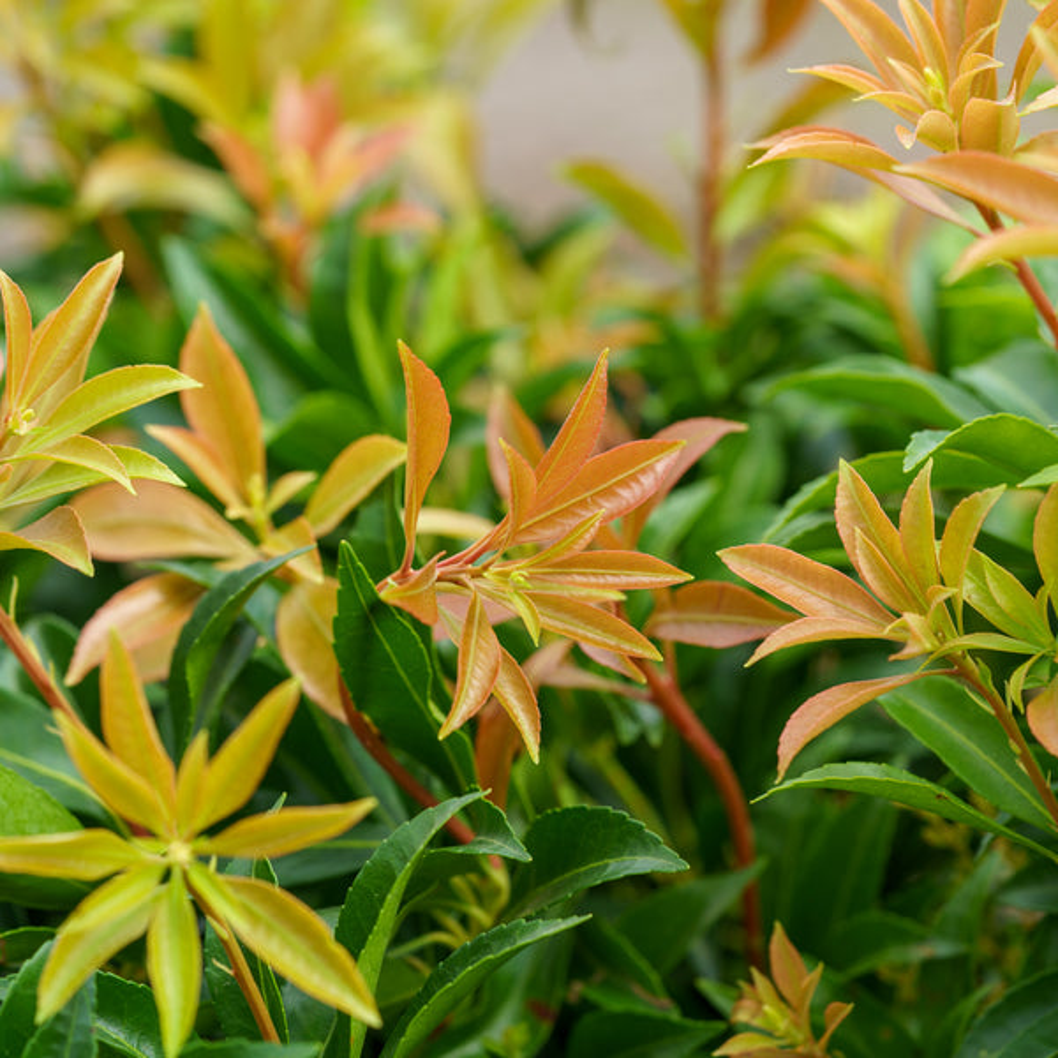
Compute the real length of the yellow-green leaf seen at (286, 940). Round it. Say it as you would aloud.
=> Two inches.
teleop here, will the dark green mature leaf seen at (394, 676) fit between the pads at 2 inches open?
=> Yes.
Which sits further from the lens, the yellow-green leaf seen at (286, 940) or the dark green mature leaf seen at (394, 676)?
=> The dark green mature leaf.
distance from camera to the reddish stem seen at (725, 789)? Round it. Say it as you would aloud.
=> Eighteen inches.
